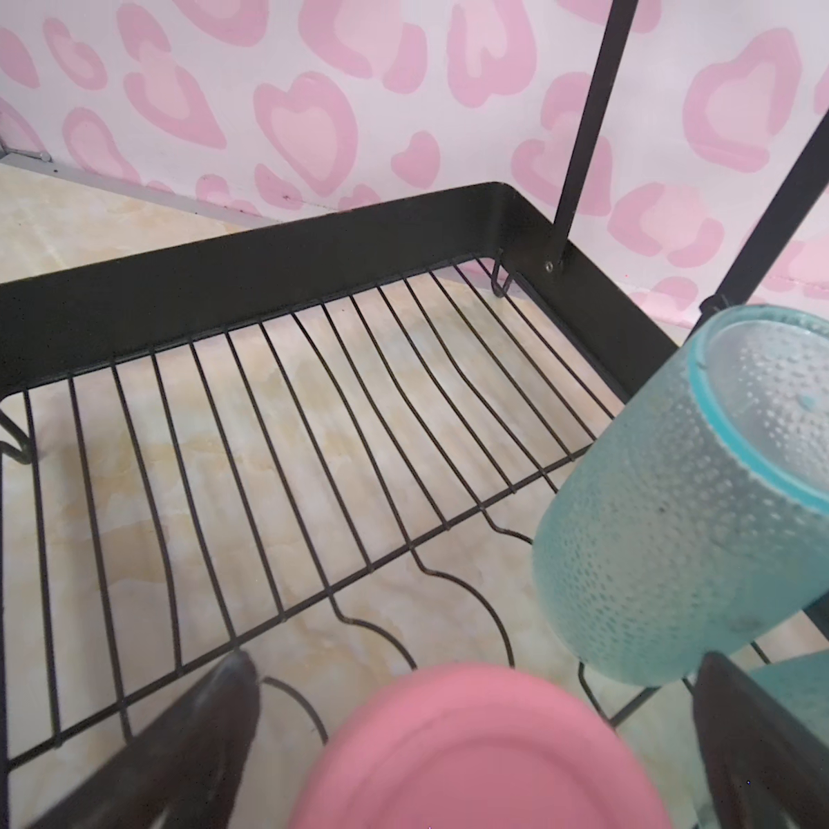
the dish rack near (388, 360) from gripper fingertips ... 19.0 cm
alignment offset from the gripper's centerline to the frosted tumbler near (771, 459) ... 6.3 cm right / 3.7 cm up
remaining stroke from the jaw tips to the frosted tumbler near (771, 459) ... 1.9 cm
